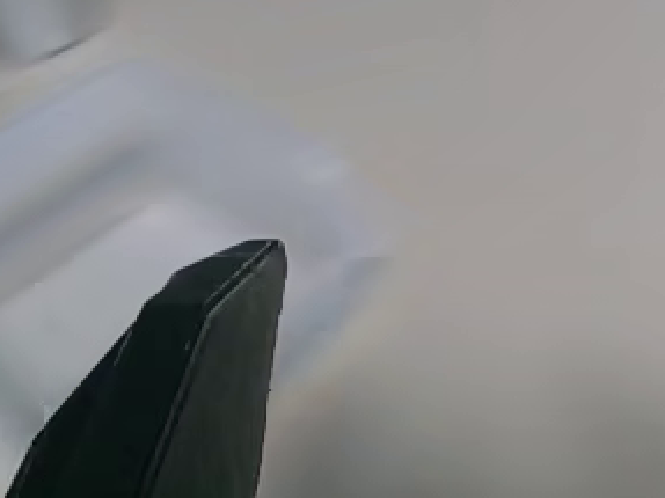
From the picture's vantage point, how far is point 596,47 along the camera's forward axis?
0.297 m

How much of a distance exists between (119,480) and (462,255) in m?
0.165

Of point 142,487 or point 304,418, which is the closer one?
point 142,487

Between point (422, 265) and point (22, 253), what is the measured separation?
109 millimetres

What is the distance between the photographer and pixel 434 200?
0.254 metres

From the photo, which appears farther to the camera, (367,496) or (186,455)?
(367,496)

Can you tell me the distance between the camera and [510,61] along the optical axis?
30.1 centimetres

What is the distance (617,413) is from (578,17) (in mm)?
174

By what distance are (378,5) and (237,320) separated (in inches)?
10.45

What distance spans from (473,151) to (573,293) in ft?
0.218

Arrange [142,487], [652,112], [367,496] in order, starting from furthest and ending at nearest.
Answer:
[652,112] → [367,496] → [142,487]

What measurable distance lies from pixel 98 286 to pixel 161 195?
0.124ft

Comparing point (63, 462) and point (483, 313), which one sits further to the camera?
point (483, 313)

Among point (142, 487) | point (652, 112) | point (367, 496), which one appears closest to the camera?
point (142, 487)

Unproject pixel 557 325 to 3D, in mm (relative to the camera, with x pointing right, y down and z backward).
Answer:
(53, 18, -210)

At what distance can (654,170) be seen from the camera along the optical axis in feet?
0.801

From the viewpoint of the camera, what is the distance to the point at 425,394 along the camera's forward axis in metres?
0.205

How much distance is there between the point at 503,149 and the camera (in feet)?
0.871

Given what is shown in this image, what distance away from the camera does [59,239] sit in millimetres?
261

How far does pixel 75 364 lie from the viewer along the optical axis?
0.234 metres

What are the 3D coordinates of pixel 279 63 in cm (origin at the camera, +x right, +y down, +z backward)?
(-1.8, -6.6, -32.9)

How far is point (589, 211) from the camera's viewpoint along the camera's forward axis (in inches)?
9.35

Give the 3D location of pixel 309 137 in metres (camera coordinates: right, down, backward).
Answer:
(-0.007, -0.035, -0.288)
